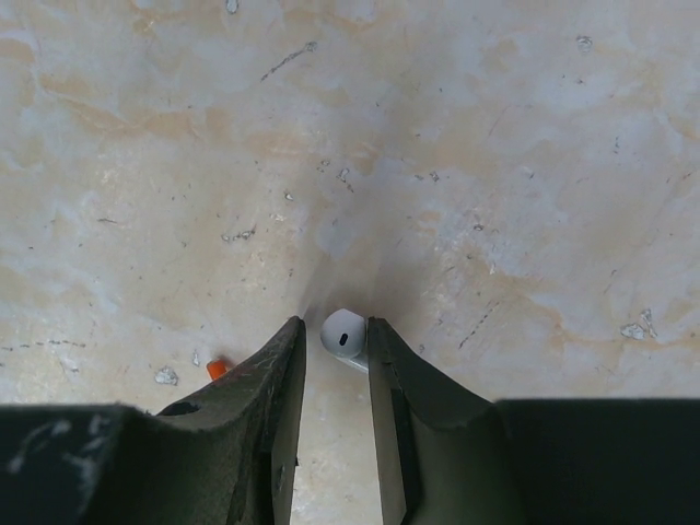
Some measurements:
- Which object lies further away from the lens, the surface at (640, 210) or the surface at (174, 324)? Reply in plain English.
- I think the surface at (174, 324).
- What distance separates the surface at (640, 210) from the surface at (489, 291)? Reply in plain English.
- About 5.3 centimetres apart.
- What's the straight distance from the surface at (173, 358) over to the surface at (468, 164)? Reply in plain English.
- approx 12.5 centimetres
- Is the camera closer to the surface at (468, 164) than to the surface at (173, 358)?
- Yes.
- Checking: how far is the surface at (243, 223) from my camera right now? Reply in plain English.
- The surface at (243, 223) sits about 14.2 centimetres away.
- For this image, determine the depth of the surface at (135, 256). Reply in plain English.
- About 14.7 centimetres from the camera.
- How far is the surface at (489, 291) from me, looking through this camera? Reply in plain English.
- 14.6 centimetres.
